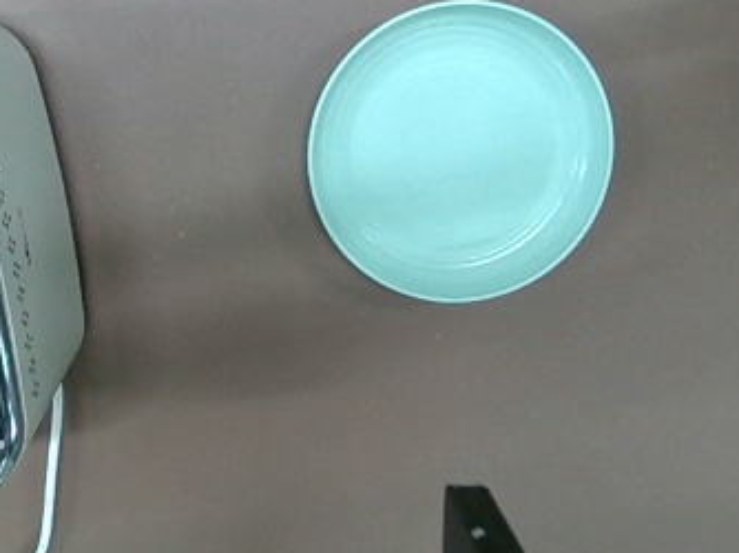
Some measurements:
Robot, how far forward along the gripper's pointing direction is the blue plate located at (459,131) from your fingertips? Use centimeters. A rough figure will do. 41 cm
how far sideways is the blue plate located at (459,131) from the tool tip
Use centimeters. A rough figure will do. 15 cm right
